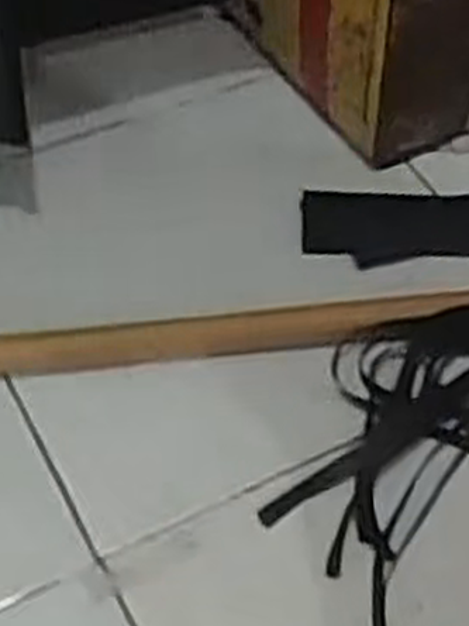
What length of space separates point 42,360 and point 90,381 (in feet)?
0.14

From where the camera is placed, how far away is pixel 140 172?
1044 mm

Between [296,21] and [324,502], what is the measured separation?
17.76 inches

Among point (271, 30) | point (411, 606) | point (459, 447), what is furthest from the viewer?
point (271, 30)

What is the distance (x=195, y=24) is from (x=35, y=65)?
157mm

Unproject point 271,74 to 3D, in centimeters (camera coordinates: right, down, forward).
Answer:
(3.6, -23.0, 109.0)

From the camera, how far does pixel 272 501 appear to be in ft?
2.59

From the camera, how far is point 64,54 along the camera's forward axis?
108.1 centimetres

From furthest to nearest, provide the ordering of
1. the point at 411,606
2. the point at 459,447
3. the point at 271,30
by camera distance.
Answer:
the point at 271,30, the point at 459,447, the point at 411,606

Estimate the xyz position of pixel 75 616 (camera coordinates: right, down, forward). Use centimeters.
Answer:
(-10.4, 19.9, 75.3)

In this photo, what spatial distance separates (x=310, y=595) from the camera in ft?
2.46

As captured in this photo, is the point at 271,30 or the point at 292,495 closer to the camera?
the point at 292,495

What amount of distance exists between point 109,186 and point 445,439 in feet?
1.34

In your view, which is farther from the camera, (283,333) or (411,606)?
(283,333)

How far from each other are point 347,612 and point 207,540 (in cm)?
10.9

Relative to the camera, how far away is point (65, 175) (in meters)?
1.03

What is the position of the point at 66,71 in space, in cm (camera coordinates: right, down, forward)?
(-16.0, -23.2, 110.4)

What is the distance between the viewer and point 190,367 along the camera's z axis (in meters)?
0.90

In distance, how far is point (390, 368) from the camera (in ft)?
2.83

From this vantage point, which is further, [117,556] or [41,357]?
[41,357]

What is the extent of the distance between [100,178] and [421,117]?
0.30m

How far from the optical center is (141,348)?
86.9cm

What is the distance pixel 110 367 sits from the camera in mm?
885
